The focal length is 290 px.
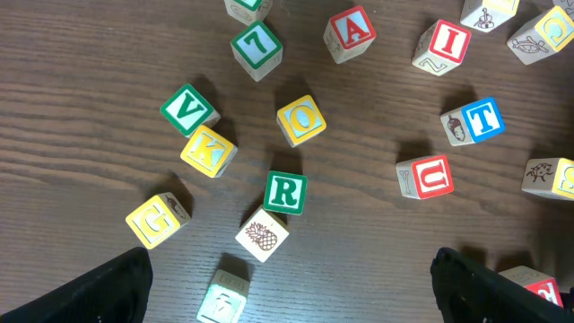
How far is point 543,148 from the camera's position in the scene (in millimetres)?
267

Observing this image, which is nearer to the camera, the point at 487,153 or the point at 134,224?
the point at 134,224

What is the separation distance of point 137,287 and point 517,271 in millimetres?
303

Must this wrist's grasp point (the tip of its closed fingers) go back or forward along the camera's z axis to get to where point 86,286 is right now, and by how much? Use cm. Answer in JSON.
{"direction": "back", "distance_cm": 2.4}

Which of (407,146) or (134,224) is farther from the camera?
(407,146)

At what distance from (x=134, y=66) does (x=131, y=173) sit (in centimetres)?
9.1

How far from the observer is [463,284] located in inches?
2.95

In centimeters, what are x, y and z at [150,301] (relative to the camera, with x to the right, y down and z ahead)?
(-11.6, 11.6, 24.1)

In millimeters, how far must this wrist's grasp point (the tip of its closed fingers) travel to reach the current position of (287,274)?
166

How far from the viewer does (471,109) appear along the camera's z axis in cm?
23.3

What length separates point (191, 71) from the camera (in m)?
0.250

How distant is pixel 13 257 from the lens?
9.27 inches

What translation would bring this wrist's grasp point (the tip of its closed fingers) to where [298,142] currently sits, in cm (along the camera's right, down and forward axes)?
(0.8, -4.9, 12.8)

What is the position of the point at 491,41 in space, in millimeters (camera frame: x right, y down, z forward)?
(188, -112, 268)

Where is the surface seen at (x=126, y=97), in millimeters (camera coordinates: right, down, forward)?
(-139, -55, 246)

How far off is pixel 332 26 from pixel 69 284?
22.7cm

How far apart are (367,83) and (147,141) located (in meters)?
0.197

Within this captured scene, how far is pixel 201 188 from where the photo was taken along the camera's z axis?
0.247m

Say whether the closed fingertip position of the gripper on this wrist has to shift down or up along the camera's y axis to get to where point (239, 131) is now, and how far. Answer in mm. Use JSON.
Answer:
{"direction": "up", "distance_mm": 60}

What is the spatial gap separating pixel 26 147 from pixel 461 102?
1.242 ft

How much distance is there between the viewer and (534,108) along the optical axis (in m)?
0.268

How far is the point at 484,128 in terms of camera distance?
233 millimetres

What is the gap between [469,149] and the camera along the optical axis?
263 mm

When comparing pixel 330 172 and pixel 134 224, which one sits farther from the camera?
pixel 330 172

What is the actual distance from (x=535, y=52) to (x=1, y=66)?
17.99 inches
